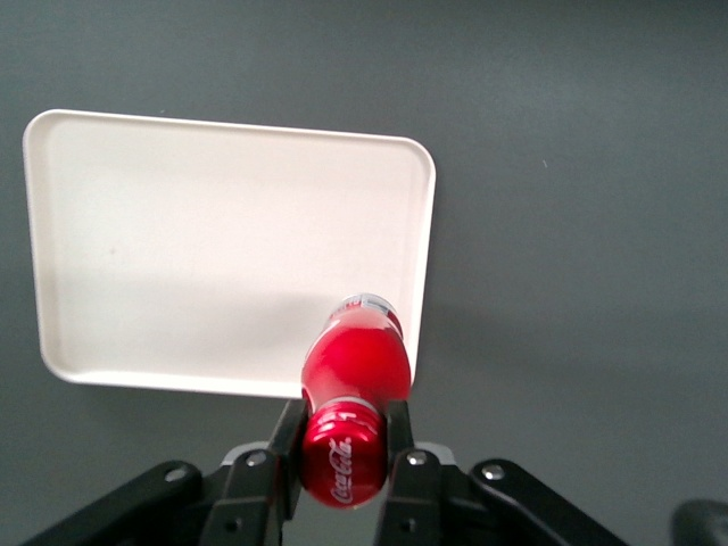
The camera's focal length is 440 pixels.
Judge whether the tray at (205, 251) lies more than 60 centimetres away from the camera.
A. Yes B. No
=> B.
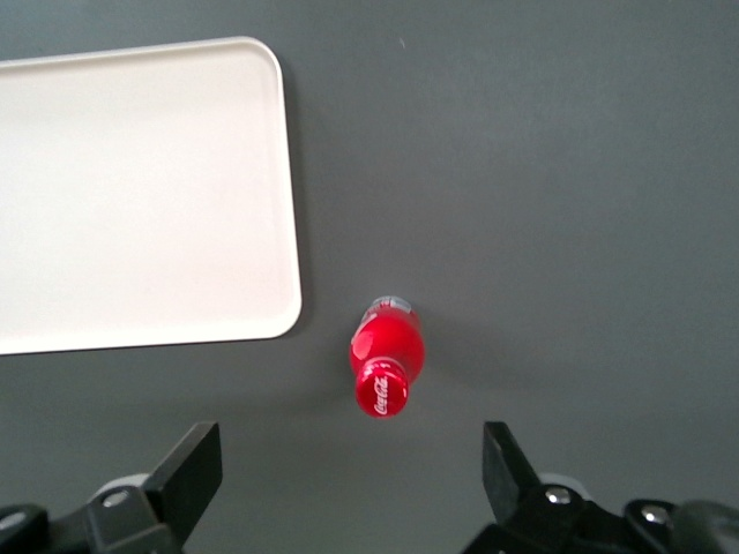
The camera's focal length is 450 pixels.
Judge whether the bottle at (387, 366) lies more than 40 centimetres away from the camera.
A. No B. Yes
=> A.
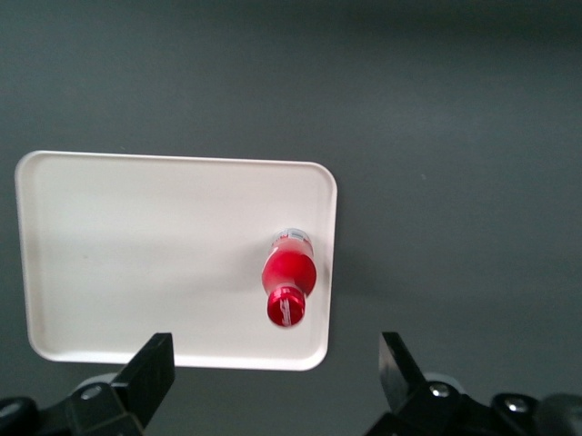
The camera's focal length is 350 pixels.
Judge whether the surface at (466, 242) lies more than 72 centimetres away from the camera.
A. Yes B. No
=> B.
